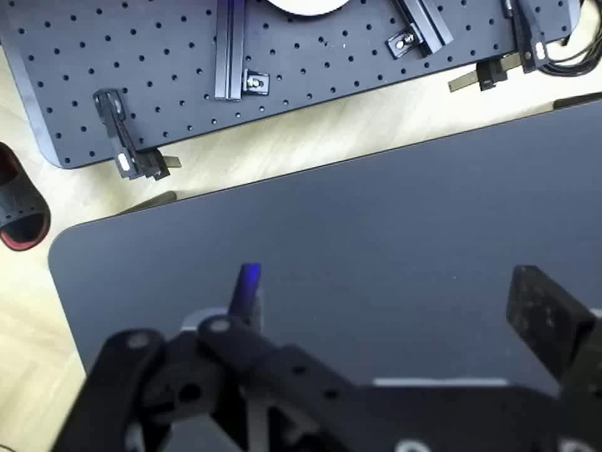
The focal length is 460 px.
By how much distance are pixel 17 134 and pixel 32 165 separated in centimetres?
9.5

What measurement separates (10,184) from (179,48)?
0.59 meters

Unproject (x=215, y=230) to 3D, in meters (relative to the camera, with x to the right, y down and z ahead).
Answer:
(-0.124, 0.006, 0.669)

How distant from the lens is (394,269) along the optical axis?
27.45 inches

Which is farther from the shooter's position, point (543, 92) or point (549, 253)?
point (543, 92)

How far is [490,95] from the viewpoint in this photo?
4.597 ft

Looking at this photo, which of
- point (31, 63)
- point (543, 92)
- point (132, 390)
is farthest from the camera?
point (543, 92)

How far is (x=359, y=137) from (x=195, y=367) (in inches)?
52.40

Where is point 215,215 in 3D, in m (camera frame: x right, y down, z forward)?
(-0.124, -0.015, 0.665)

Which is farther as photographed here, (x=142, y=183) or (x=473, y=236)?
(x=142, y=183)

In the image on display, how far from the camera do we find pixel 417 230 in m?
0.69

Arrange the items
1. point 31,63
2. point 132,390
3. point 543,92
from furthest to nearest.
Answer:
point 543,92 > point 31,63 > point 132,390

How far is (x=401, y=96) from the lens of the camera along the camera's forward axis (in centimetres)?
138.1

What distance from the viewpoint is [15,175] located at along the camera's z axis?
3.225 feet

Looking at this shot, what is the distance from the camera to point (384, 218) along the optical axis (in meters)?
0.68

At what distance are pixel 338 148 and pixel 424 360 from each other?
80.7 centimetres

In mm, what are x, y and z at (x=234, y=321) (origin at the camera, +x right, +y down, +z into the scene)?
(-17, 25, 118)

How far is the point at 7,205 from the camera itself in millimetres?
960

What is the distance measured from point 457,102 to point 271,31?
94.2cm

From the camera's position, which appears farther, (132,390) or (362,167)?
(362,167)

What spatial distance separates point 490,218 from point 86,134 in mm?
591

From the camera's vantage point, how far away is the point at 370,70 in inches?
24.94

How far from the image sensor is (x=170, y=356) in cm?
11.1
